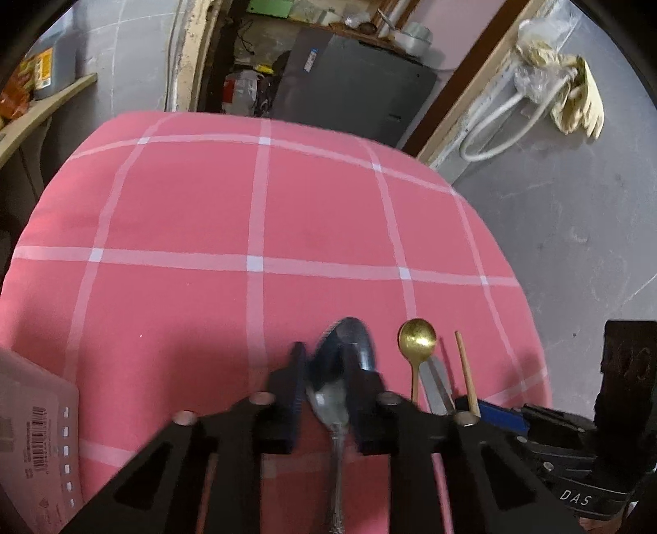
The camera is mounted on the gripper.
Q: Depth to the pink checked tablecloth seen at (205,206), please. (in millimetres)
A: 141
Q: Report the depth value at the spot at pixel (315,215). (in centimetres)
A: 16.6
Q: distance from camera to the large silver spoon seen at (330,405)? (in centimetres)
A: 11.2
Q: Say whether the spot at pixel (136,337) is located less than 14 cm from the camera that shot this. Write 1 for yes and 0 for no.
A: 1
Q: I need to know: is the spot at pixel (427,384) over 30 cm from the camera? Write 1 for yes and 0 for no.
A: 0
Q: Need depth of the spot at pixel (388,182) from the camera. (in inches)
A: 8.2
